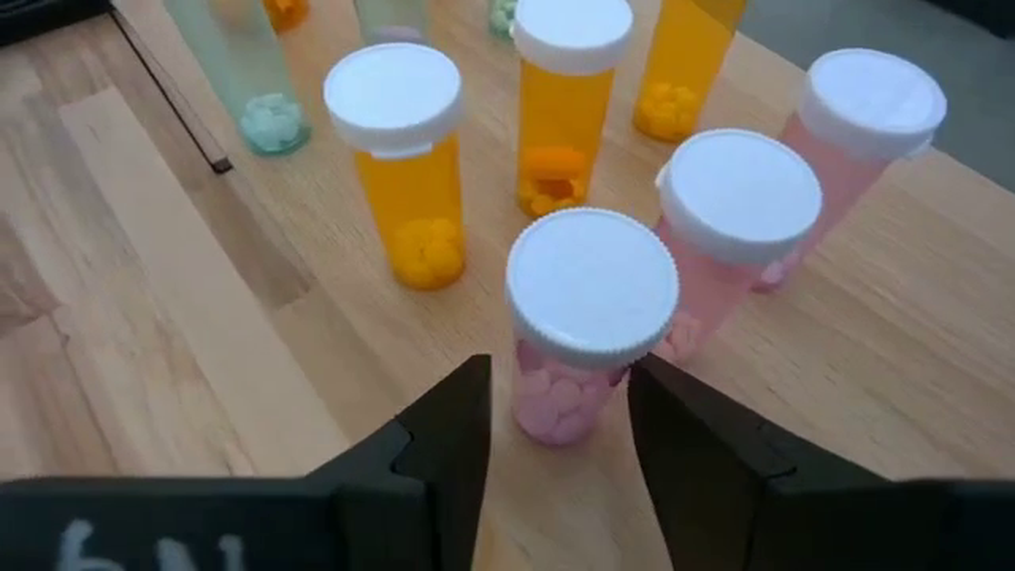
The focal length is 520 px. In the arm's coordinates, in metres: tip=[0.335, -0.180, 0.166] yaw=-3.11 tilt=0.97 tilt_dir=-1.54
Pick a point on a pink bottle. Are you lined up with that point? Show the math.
Pink bottle: at (587, 324)
Going straight down, the gripper lands at: (565, 374)
Error right in the image ≈ 0.000 m
Error up in the image ≈ -0.009 m (measured parallel to the ground, though from here the point appears above the landing spot)
Image right, in the arm's axes = (cos(yaw), sin(yaw)) = (cos(-3.11), sin(-3.11)) = (-1.000, -0.032)
Image up, in the arm's axes = (-sin(yaw), cos(yaw)) = (0.032, -1.000)
Move = error right * image right + error up * image up = 0.000 * (-1.000, -0.032) + (-0.009) * (0.032, -1.000) = (0.000, 0.009) m
New position = tip + move = (0.335, -0.180) + (0.000, 0.009) = (0.335, -0.171) m
Length of the move = sqrt(0.000^2 + 0.009^2) = 0.009 m
Lined up (within 0.02 m)? 0.009 < 0.02, so yes
